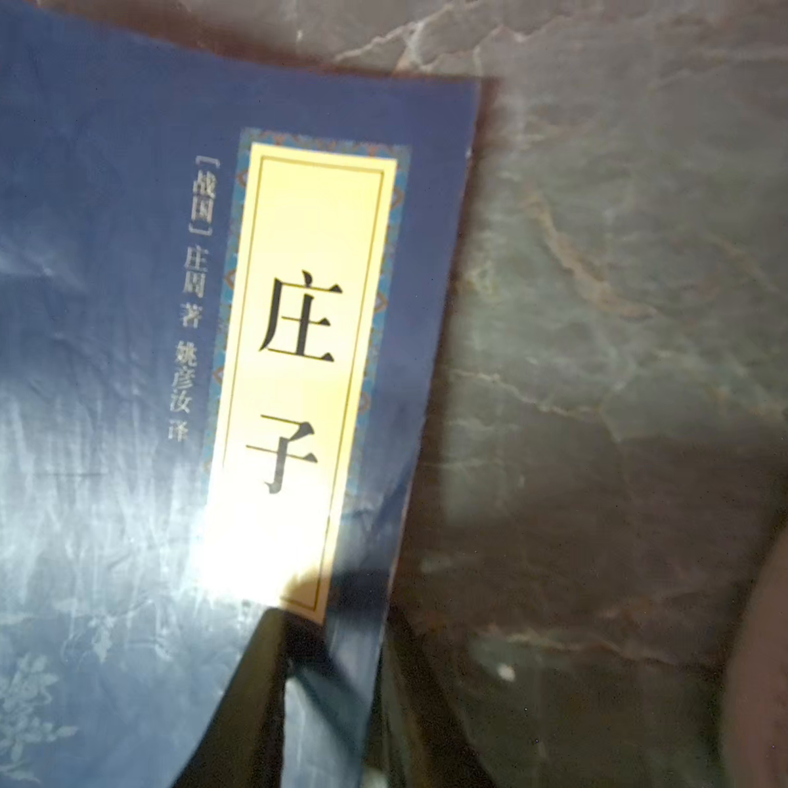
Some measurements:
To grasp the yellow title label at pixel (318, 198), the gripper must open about 29 mm.
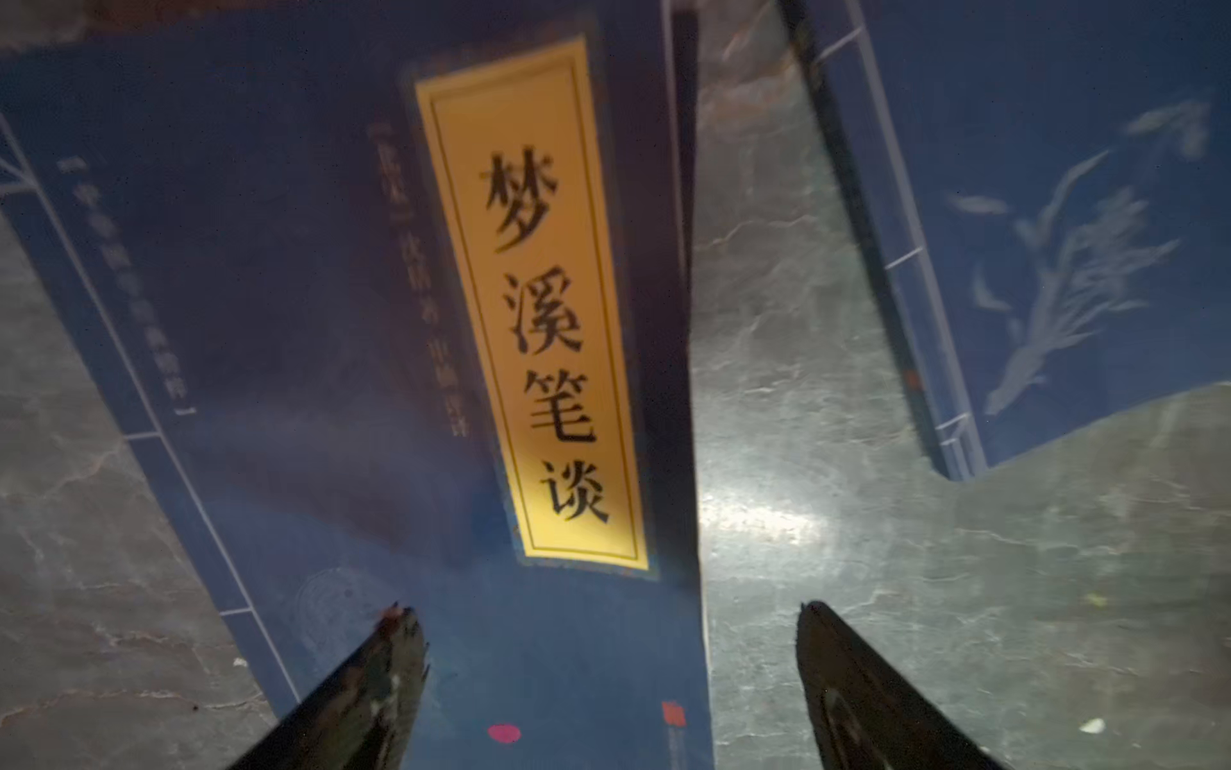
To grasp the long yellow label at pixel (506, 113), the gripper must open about 29 mm.
